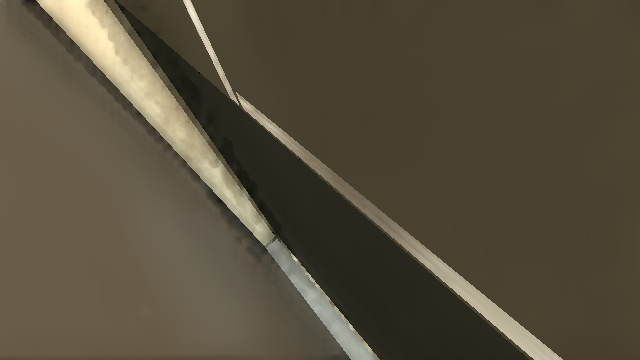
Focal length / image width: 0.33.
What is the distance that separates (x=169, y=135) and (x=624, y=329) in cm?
78.2

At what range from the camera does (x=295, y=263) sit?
1.343 m

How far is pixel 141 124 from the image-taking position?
441 millimetres

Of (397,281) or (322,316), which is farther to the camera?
(322,316)

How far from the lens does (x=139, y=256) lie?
114mm

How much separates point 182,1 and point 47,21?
0.391m

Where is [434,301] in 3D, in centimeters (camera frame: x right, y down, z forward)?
(6.2, 6.6, 12.4)

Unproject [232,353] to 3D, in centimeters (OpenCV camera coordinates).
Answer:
(-4.9, 9.8, 12.8)

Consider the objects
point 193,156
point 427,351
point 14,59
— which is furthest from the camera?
point 193,156

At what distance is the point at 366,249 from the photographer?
0.530 ft

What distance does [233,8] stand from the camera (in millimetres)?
97

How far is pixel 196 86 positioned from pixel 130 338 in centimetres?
29.9

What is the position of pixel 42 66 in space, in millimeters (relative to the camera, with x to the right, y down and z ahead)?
(-223, -91, 183)

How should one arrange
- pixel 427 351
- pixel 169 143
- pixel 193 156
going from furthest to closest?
1. pixel 193 156
2. pixel 169 143
3. pixel 427 351

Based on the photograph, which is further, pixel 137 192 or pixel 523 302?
pixel 137 192

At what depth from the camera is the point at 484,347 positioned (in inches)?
4.37

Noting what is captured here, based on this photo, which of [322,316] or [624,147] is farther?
[322,316]

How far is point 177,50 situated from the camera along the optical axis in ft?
0.811

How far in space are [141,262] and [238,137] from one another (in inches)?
7.91

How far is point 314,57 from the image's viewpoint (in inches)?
2.96

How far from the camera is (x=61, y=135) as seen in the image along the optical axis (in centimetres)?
13.1

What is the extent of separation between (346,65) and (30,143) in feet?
0.464

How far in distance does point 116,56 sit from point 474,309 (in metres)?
0.692
